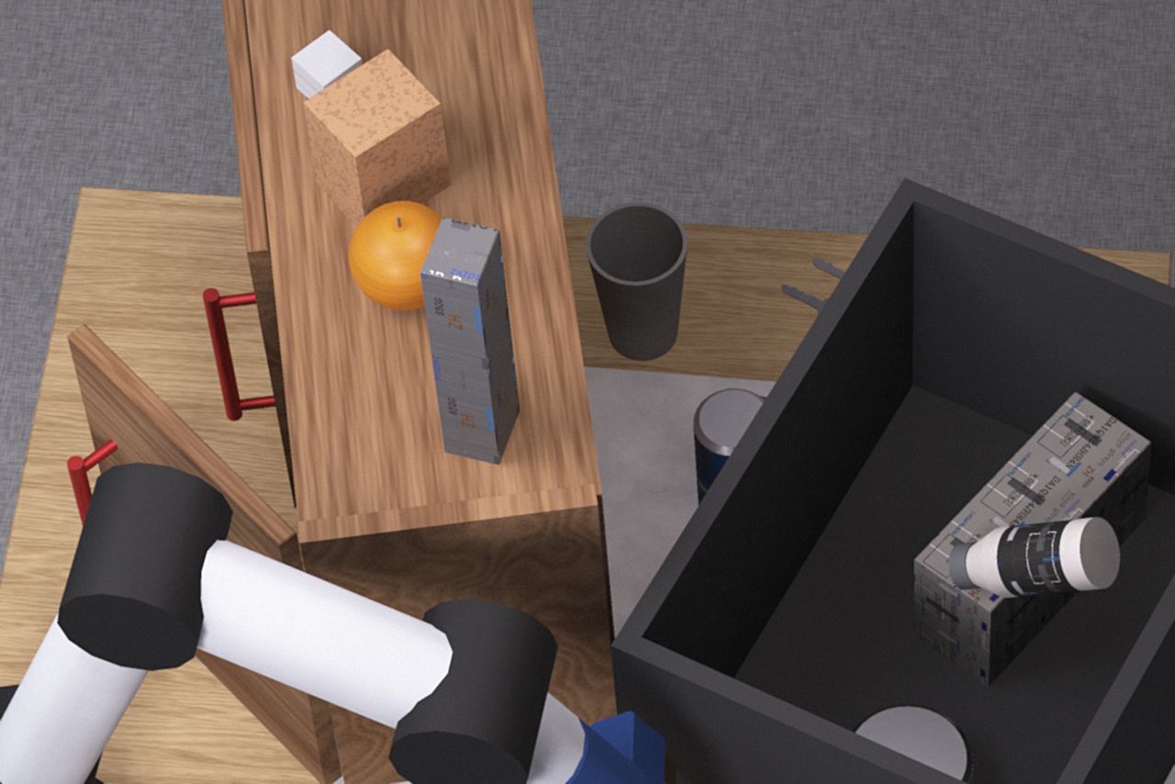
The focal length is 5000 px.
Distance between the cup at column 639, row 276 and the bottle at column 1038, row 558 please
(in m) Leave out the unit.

0.43

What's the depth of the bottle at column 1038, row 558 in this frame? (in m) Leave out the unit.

3.17

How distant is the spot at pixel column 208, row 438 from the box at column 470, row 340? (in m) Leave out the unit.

0.54

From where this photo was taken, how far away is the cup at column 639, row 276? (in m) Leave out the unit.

3.47

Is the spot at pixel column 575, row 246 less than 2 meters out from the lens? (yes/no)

No.

